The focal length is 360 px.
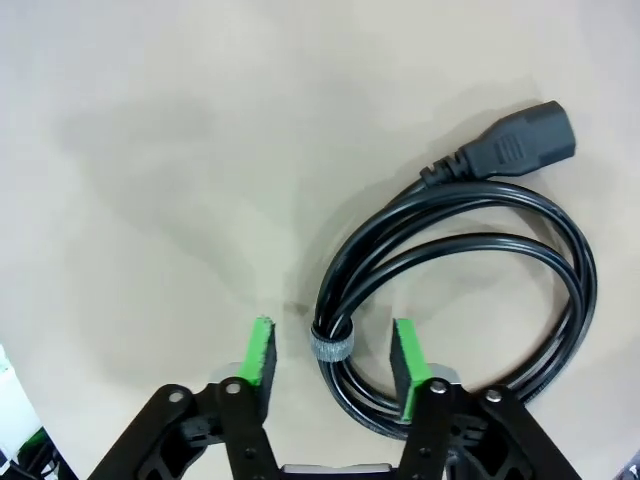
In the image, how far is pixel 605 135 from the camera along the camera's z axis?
11.6 cm

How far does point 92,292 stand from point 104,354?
0.049 metres

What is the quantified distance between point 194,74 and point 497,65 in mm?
119

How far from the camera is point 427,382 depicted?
0.345 feet

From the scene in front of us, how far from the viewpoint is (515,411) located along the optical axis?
86mm

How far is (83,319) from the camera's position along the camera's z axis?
0.193 meters

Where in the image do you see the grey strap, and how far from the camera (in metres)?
(333, 348), 0.145 metres

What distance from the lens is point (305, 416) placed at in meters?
0.197

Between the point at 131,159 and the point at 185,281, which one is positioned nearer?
the point at 131,159

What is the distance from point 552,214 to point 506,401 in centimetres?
7.8

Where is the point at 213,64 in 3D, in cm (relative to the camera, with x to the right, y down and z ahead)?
(-4.3, -7.3, 12.7)

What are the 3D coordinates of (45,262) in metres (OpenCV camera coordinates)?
(-0.173, 0.009, 0.180)

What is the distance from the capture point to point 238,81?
12.9 centimetres

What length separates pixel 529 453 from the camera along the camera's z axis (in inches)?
2.71

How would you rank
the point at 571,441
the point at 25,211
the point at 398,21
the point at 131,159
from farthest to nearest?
the point at 571,441 > the point at 25,211 > the point at 131,159 > the point at 398,21

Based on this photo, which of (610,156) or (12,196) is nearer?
(610,156)

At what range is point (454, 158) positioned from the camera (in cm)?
12.4

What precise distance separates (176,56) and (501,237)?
5.92 inches
